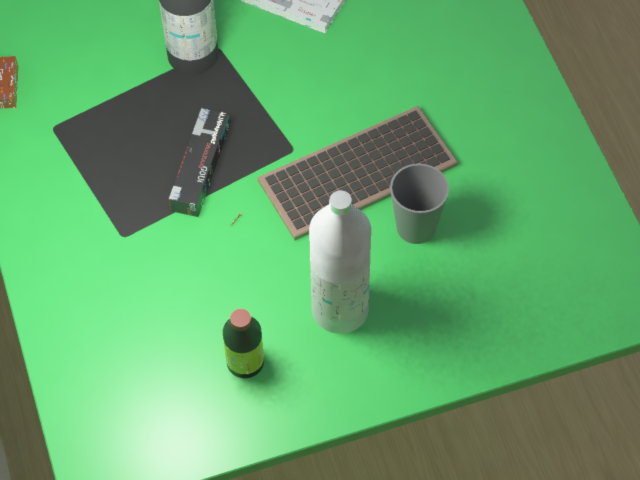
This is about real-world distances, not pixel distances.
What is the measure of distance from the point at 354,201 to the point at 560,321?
0.379 metres

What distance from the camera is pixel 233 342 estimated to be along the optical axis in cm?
222.0

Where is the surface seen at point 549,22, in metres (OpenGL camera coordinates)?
(0.563, 0.533, -3.749)

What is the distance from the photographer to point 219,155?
2.512m

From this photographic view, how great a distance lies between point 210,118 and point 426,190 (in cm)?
38.1

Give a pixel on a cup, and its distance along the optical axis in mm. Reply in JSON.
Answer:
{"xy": [418, 196], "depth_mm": 2425}

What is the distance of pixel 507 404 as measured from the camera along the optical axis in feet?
10.553

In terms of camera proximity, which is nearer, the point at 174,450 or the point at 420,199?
the point at 174,450

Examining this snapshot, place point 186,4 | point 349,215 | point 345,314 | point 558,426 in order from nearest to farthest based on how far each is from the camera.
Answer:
point 349,215 → point 345,314 → point 186,4 → point 558,426

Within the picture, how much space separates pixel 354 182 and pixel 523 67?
0.380 meters

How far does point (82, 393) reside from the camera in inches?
90.34

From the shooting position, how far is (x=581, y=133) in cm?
253.3

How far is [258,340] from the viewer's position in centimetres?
222.9

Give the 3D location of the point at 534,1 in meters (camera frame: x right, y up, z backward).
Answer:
(0.531, 0.590, -3.784)

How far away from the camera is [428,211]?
2.321 meters

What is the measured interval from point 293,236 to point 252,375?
0.817ft

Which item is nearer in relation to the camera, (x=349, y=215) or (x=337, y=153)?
(x=349, y=215)

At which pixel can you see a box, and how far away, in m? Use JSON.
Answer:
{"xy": [199, 163], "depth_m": 2.463}

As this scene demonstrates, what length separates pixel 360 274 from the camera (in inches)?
87.00
